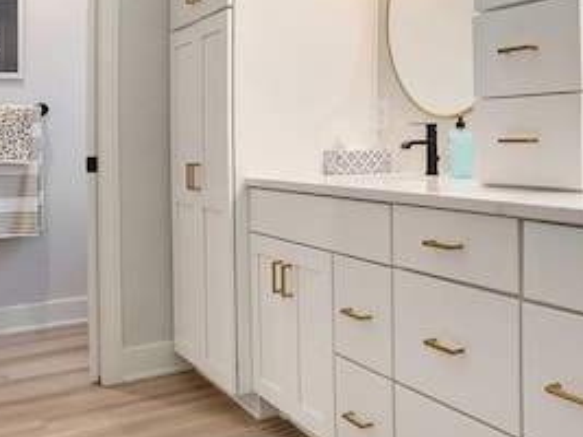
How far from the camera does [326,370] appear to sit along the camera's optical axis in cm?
215

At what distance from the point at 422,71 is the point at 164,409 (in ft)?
5.27

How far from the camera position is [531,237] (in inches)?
53.5

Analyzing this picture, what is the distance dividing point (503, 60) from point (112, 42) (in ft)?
6.26

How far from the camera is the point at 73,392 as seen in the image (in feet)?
10.7

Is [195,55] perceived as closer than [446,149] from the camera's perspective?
No

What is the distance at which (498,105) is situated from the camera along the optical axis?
6.03ft

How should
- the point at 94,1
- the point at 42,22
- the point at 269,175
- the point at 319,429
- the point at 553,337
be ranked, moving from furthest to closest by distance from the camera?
the point at 42,22, the point at 94,1, the point at 269,175, the point at 319,429, the point at 553,337

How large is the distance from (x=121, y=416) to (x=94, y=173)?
99 cm

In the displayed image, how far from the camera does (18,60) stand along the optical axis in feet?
13.8

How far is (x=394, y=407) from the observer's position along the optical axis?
184 cm

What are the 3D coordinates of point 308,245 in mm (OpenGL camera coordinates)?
(61, -77, -2214)

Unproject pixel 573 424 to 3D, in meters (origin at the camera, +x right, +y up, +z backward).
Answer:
(0.51, -0.38, -1.30)

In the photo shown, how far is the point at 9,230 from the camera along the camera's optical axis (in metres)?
4.21

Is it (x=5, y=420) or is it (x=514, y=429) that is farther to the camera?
(x=5, y=420)

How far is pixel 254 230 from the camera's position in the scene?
103 inches

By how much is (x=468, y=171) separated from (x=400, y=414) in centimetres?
80

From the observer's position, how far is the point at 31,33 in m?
4.23

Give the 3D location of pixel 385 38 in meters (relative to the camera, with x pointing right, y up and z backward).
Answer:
(0.37, 0.70, -2.76)

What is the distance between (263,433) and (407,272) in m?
1.13

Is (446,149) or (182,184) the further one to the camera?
(182,184)

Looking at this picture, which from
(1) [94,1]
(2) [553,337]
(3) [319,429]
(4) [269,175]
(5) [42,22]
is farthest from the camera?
(5) [42,22]

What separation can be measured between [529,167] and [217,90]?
134 centimetres
